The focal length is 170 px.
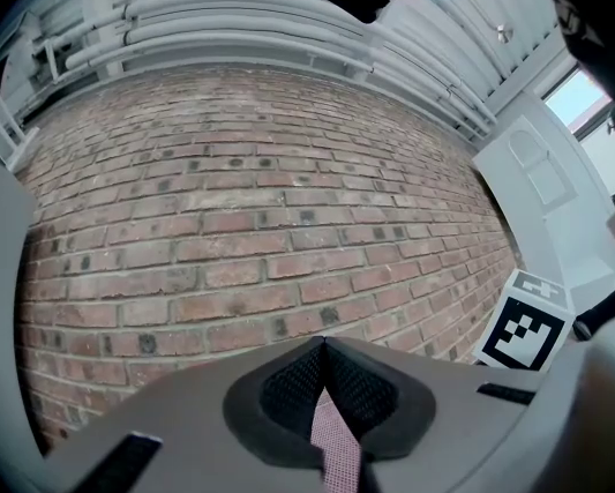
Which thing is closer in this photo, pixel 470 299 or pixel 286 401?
pixel 286 401

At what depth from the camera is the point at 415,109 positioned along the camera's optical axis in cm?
116.3

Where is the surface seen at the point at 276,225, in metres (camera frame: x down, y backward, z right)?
(-0.047, -0.390, -0.070)

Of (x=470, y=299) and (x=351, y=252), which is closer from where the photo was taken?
(x=351, y=252)

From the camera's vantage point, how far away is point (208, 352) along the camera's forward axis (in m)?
0.266

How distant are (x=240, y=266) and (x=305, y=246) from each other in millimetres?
143

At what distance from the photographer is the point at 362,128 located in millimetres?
673

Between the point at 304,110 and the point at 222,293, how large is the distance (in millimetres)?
729

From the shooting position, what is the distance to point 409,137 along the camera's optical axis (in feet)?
2.605

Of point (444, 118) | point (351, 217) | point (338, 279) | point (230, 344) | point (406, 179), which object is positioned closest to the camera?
point (230, 344)

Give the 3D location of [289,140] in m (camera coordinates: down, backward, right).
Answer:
(-0.342, -0.515, -0.065)

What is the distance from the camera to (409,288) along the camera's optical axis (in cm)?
41.6

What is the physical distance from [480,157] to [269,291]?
1.704 m

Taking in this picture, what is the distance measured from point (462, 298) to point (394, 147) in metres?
0.707

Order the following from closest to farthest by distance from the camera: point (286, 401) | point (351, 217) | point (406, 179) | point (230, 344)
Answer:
point (286, 401) → point (230, 344) → point (351, 217) → point (406, 179)

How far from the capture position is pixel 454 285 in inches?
18.28

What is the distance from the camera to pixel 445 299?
0.434 m

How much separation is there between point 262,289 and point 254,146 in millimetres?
410

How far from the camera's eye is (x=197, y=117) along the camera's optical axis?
47.2 cm

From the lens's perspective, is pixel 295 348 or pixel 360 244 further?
pixel 360 244

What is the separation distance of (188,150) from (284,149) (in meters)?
0.278

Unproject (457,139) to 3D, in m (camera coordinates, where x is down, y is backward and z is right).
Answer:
(-1.173, -1.279, 1.554)

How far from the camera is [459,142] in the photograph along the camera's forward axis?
4.128 ft
